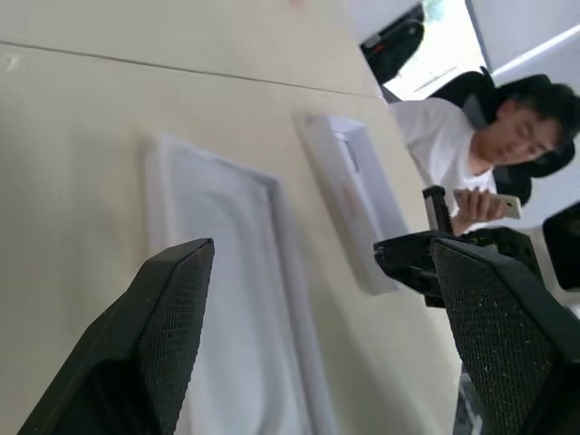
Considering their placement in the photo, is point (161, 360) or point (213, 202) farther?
point (213, 202)

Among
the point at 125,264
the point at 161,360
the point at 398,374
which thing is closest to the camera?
the point at 161,360

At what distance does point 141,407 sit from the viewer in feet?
0.199

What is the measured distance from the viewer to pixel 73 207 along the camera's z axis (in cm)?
15.1

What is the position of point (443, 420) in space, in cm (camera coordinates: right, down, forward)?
(15.2, 20.1, 35.5)

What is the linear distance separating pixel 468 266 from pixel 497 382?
25 mm

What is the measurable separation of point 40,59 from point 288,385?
0.697 ft

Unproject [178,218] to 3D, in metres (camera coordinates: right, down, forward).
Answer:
(-0.060, -0.001, 0.190)

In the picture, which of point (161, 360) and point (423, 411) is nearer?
point (161, 360)

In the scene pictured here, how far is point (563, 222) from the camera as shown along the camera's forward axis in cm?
20.5

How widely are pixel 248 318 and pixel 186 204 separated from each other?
73 millimetres

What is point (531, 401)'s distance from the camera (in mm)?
61

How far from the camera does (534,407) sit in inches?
2.39

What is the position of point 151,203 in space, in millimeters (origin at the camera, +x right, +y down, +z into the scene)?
(-71, -9, 181)

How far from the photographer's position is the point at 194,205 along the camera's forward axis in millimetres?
202

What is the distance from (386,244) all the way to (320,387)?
4.22 inches

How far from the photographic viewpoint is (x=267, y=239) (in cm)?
24.1

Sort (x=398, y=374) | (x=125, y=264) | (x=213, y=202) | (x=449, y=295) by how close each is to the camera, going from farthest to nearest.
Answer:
(x=398, y=374), (x=213, y=202), (x=125, y=264), (x=449, y=295)

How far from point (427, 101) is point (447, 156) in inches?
6.62

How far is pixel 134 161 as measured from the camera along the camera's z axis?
183 mm

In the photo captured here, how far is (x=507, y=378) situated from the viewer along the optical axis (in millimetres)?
67

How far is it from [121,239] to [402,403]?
10.48 inches

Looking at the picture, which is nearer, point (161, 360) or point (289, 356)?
point (161, 360)
